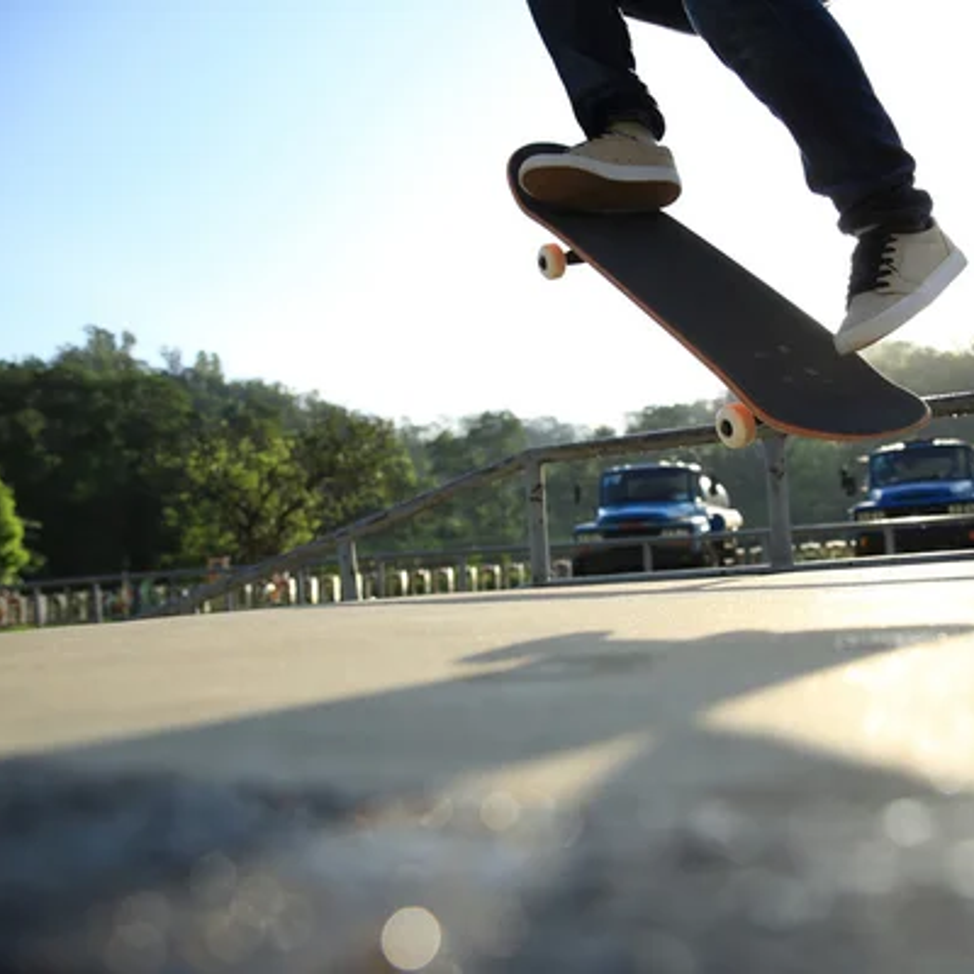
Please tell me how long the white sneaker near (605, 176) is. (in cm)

25

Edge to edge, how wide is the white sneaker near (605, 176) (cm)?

12

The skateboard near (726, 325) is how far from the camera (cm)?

195

